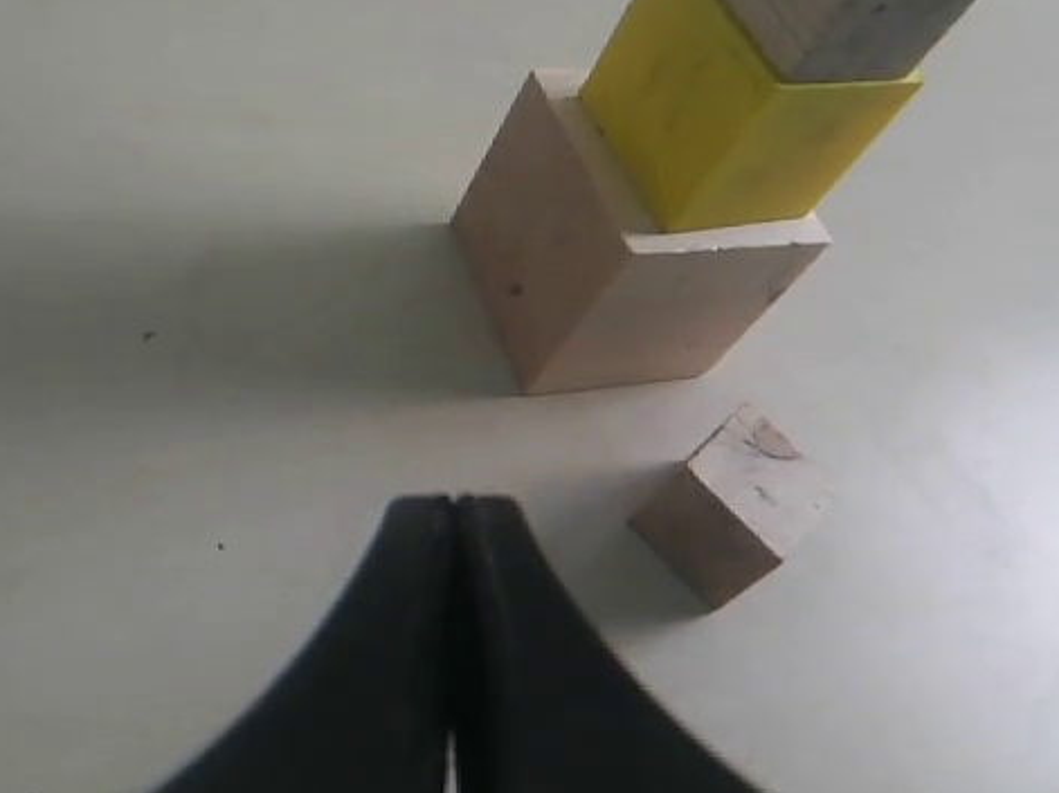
Query: Viewed upside down, would the yellow cube near (722, 144) look higher in the photo than the small pale wood cube near (738, 504)?
Result: no
Query: Ranked by vertical place in the image, with rank 1 nearest the top edge, which of the large pale wood cube near (599, 299) or the small pale wood cube near (738, 504) has the lower-numbered rank?
Result: the large pale wood cube
Query: If someone viewed this photo upside down, would the yellow cube near (722, 144) look higher than the large pale wood cube near (599, 299) to them?
Result: no
